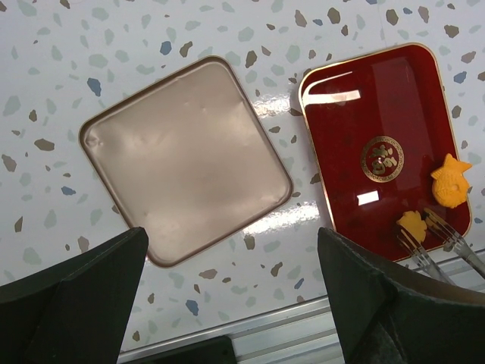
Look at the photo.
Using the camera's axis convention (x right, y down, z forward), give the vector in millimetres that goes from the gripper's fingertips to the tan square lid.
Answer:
(-61, -51, 185)
